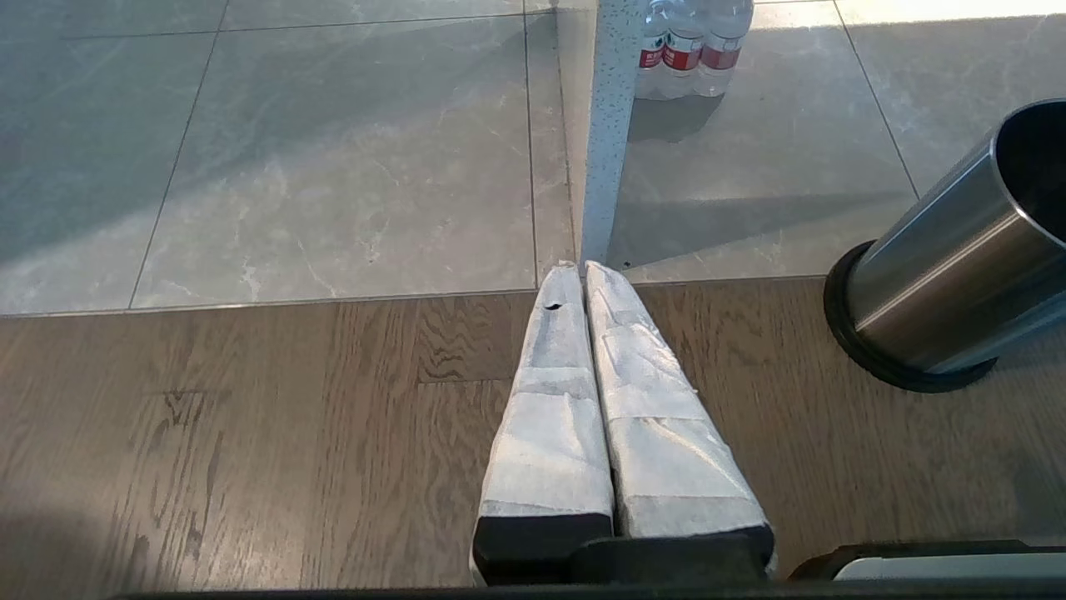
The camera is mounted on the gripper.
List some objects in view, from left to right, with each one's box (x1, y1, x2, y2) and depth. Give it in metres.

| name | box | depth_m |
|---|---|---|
| plastic water bottle | [635, 0, 670, 98] | 0.841 |
| plastic water bottle | [660, 0, 705, 98] | 0.851 |
| metal trash can | [824, 99, 1066, 392] | 0.530 |

